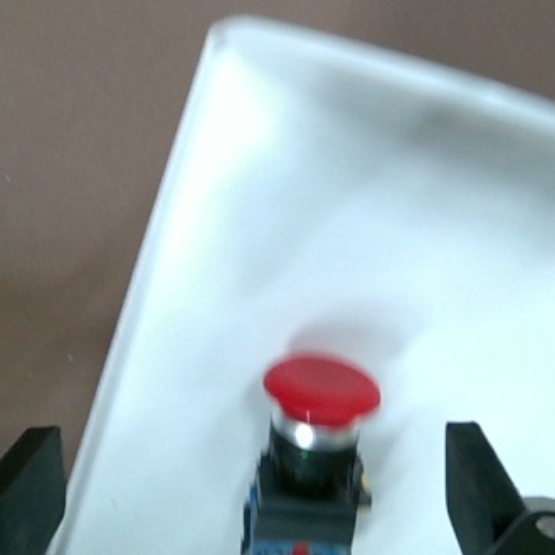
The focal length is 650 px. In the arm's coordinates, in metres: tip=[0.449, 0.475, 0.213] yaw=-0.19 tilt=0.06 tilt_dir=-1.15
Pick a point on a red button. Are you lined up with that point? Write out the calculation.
Red button: at (317, 389)
Where the gripper would land: (257, 347)
Gap right in the image: about 0.020 m
Gap up in the image: about -0.006 m
Image right, in the arm's axes = (cos(yaw), sin(yaw)) = (cos(-0.19), sin(-0.19)) = (0.982, -0.189)
Image up, in the arm's axes = (-sin(yaw), cos(yaw)) = (0.189, 0.982)
Move = gap right * image right + gap up * image up = 0.020 * (0.982, -0.189) + (-0.006) * (0.189, 0.982) = (0.019, -0.010) m
Goal = tip + move = (0.449, 0.475) + (0.019, -0.010) = (0.468, 0.465) m
Length of the move = sqrt(0.019^2 + (-0.010)^2) = 0.021 m
Lined up (within 0.02 m)? 0.021 >= 0.02, so no
